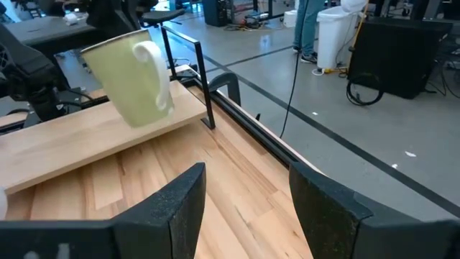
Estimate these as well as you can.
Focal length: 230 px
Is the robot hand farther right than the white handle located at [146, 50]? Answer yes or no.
Yes.
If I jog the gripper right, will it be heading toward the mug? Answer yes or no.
No.
